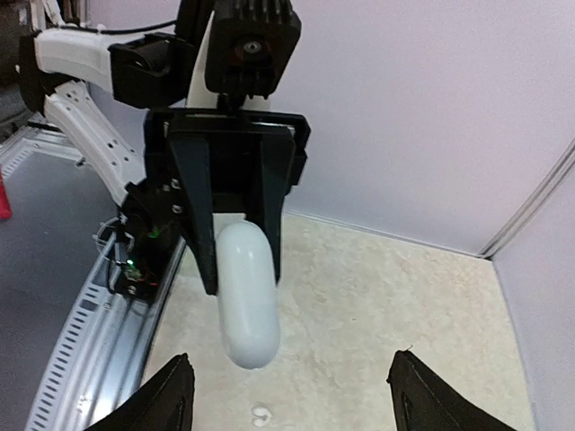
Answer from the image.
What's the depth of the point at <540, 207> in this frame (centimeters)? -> Approx. 55.4 cm.
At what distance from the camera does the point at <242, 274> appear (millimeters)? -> Approx. 119 mm.
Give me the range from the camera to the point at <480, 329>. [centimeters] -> Approx. 51.0 cm.
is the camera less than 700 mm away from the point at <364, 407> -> Yes.
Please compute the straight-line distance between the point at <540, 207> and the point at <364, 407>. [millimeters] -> Approx. 595 mm.
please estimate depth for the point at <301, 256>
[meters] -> Approx. 0.542 m.
